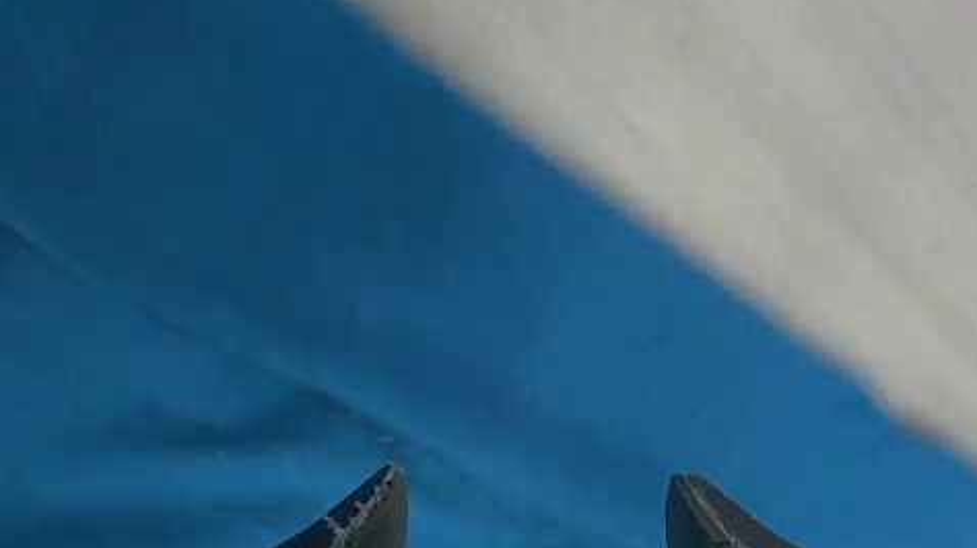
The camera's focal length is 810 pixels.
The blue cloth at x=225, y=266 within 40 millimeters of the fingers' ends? Nope.
